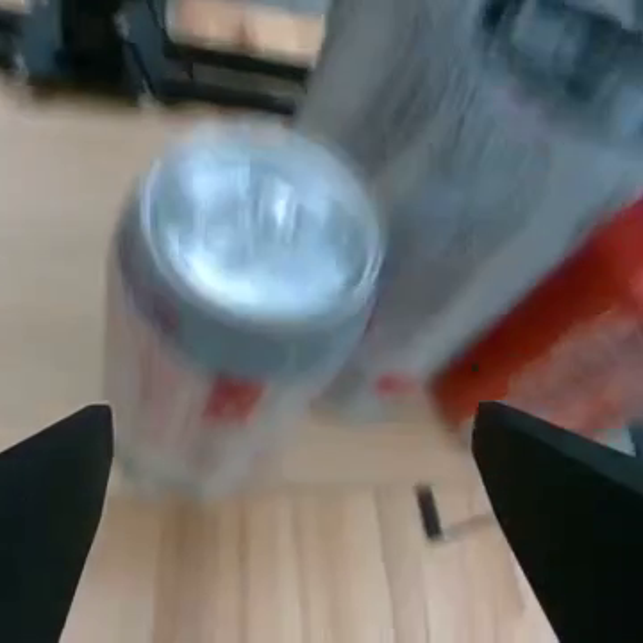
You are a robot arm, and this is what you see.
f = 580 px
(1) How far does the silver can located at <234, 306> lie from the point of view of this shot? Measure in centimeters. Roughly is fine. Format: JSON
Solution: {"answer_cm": 12}
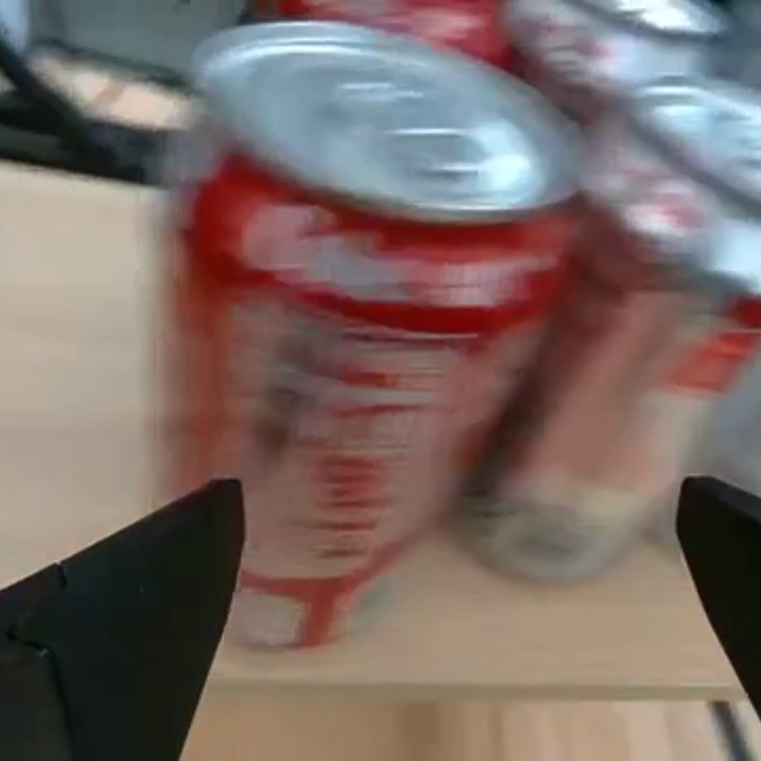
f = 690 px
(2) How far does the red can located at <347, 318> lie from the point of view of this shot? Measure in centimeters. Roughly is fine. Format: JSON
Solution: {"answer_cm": 10}
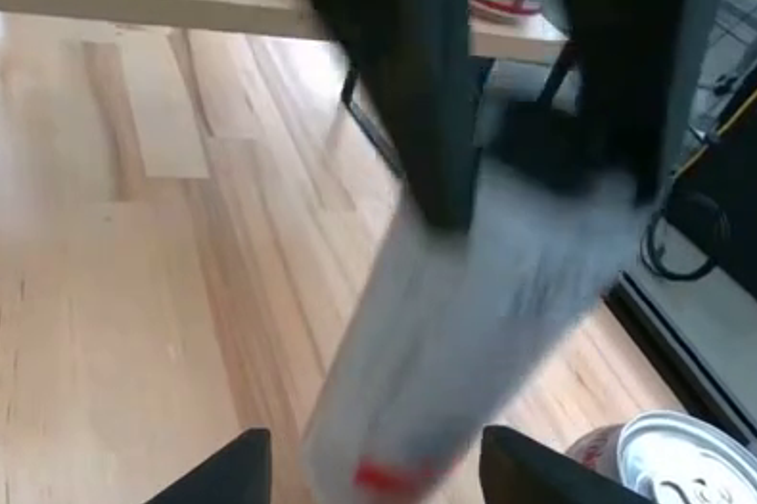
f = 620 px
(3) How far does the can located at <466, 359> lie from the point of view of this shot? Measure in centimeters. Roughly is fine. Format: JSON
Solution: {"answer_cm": 13}
